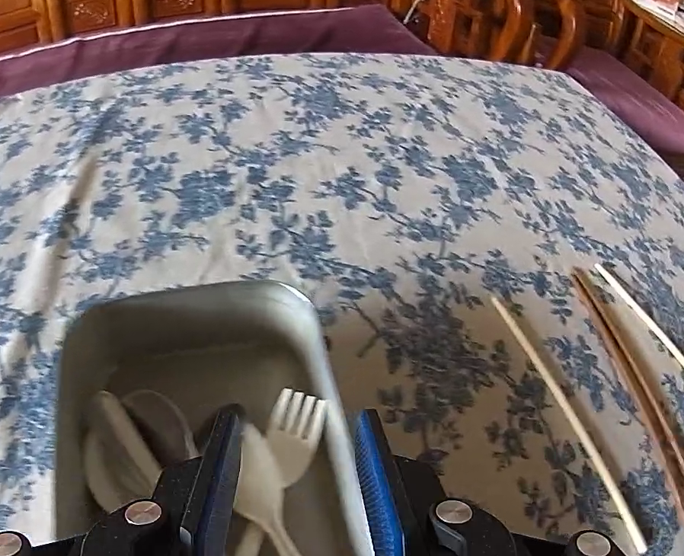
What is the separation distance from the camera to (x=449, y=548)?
2.91 inches

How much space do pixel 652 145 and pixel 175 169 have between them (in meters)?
0.99

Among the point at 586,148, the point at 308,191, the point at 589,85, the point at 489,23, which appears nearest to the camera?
the point at 308,191

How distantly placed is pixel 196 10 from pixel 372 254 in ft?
3.29

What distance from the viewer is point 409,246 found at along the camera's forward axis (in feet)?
1.09

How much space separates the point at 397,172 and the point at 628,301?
0.723 ft

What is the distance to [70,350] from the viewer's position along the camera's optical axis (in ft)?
0.62

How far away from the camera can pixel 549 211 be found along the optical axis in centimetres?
38.7

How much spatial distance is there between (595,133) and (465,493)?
504 millimetres

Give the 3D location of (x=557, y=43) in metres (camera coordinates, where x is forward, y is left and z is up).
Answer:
(0.727, -0.408, 0.438)

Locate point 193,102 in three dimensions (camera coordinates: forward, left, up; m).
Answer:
(0.449, 0.151, 0.186)

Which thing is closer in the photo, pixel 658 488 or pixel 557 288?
pixel 658 488

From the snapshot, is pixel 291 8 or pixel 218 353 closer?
pixel 218 353

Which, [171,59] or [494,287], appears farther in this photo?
[171,59]

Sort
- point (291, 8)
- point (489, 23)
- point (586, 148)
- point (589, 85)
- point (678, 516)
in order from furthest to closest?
point (291, 8)
point (589, 85)
point (489, 23)
point (586, 148)
point (678, 516)

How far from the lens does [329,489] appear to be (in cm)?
20.9

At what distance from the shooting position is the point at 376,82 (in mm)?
515

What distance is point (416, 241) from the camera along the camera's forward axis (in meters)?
0.34

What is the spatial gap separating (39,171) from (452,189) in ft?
1.21

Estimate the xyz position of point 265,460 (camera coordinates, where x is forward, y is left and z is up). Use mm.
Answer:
(204, 35, -85)

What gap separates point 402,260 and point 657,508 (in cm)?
24.0

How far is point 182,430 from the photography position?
0.20 meters

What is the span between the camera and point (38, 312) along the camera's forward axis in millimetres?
257
